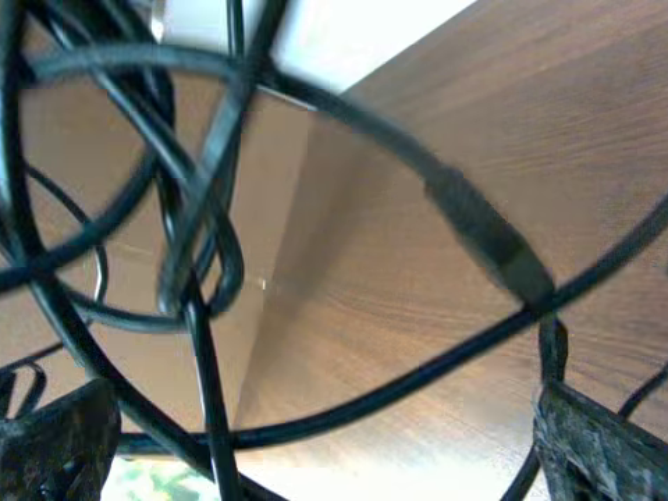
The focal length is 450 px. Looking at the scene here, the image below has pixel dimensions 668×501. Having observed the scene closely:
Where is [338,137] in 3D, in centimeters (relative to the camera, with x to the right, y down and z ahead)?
(0.9, -22.0, 87.7)

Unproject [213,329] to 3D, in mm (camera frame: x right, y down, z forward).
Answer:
(-259, 169, 968)

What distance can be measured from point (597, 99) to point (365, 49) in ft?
1.51

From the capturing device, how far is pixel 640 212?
31.1cm

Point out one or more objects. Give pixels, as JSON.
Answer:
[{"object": "inline connector", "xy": [489, 244]}]

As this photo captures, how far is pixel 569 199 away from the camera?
14.40 inches

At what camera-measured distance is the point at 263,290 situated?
1006 mm

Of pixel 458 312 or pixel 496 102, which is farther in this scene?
pixel 496 102

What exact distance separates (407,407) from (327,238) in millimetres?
376

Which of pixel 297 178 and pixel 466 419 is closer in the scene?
pixel 466 419

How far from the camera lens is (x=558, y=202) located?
0.38 m

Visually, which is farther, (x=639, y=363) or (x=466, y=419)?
(x=466, y=419)

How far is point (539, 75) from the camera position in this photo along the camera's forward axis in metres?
0.43

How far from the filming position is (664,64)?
1.062ft

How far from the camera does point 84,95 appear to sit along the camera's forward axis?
0.85 metres

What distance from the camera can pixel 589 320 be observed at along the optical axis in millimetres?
324

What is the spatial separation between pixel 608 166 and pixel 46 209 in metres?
0.89

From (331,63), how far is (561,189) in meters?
0.56
